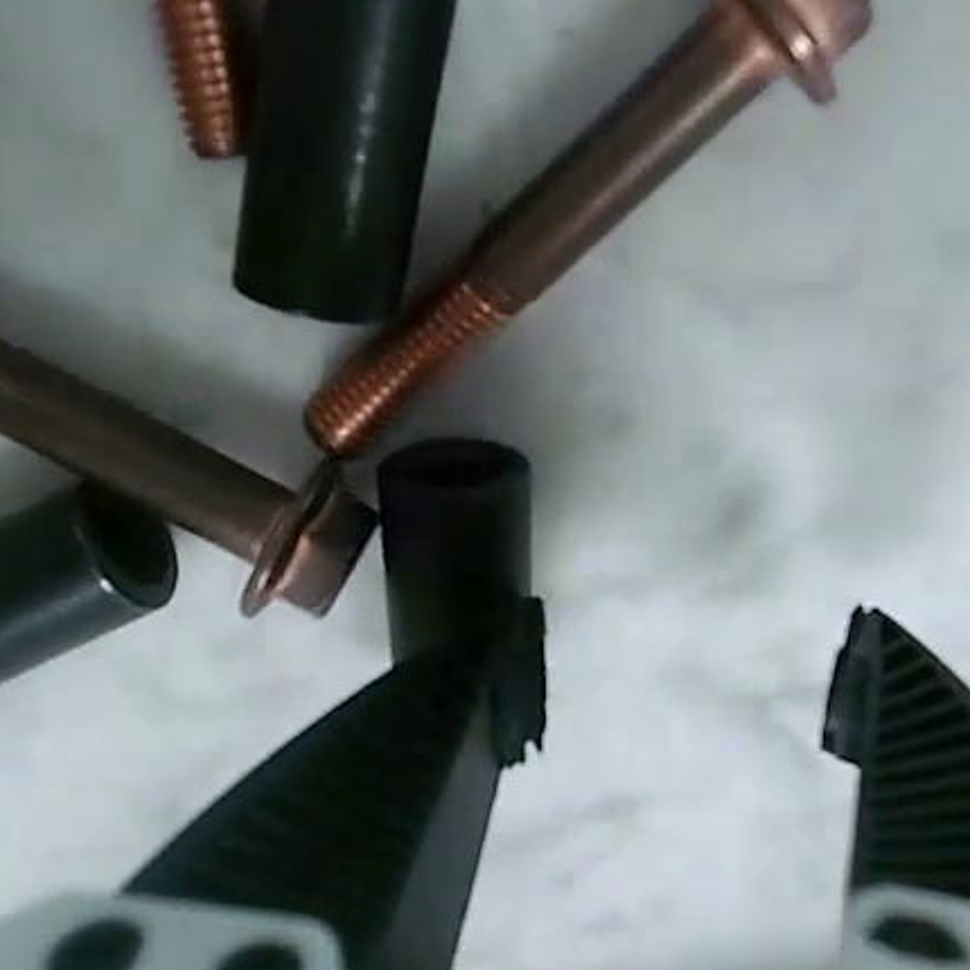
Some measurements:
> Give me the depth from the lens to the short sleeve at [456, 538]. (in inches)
approx. 4.5in
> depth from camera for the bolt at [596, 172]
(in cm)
approx. 10.3cm
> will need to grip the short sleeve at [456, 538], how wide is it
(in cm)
approx. 1.7cm
